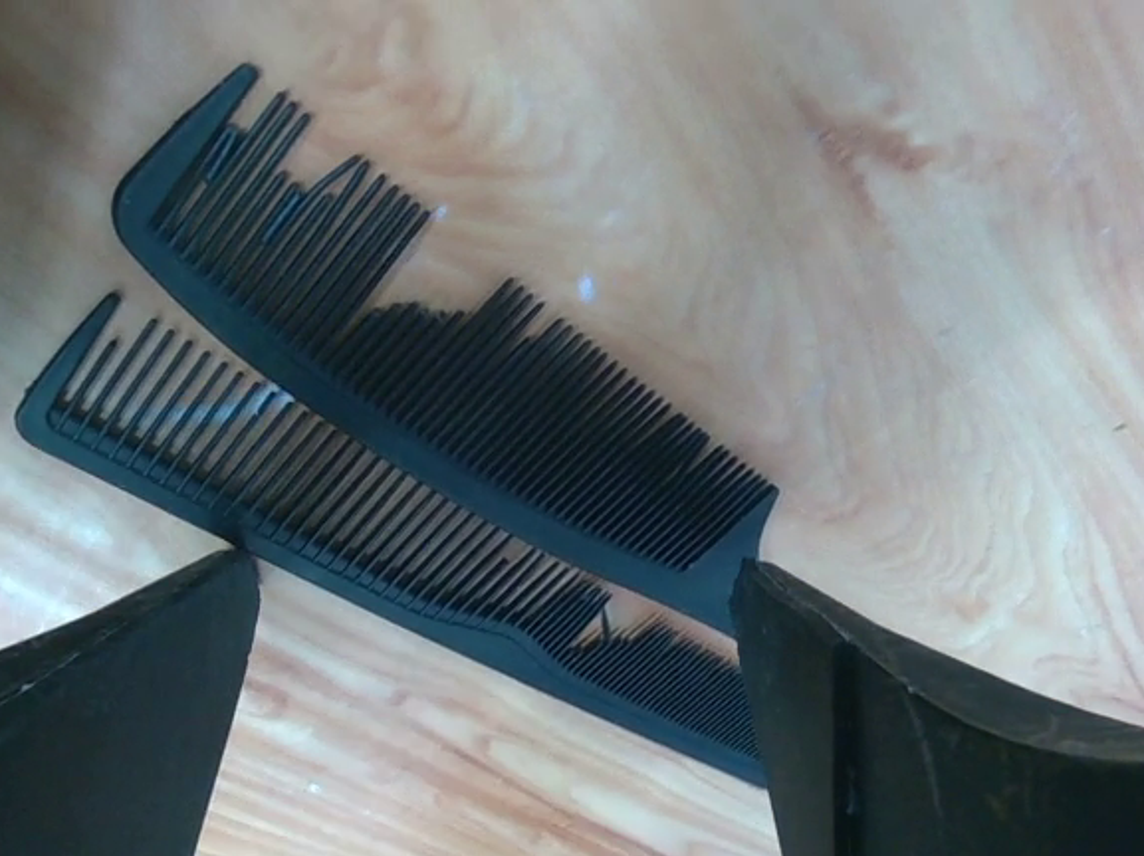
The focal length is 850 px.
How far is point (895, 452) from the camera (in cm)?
15.6
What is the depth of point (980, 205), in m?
0.129
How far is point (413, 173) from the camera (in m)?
0.115
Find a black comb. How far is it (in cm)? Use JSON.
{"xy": [482, 397], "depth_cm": 13.7}
